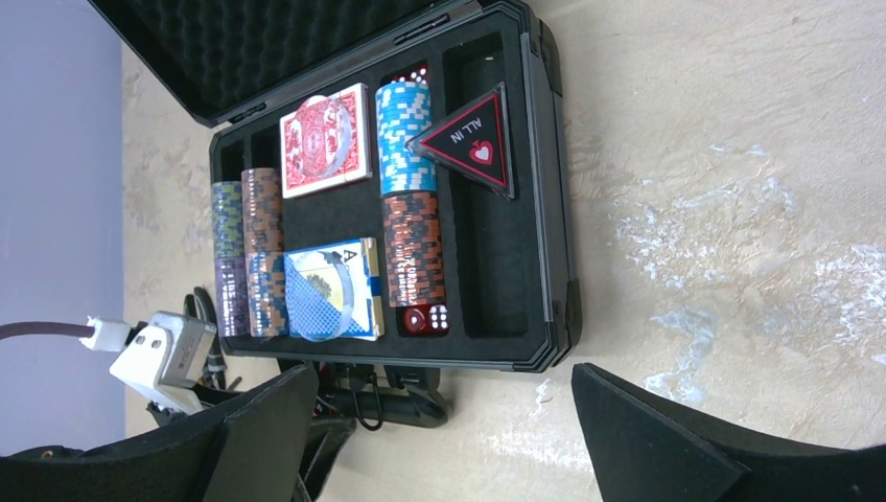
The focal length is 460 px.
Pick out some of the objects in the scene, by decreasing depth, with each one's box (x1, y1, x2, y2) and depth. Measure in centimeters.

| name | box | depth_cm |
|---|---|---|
| red playing card deck | [279, 84, 372, 198] | 31.8 |
| blue playing card deck | [284, 237, 384, 342] | 31.0 |
| black poker case | [90, 0, 581, 372] | 27.5 |
| black triangular all-in button | [410, 84, 515, 199] | 26.4 |

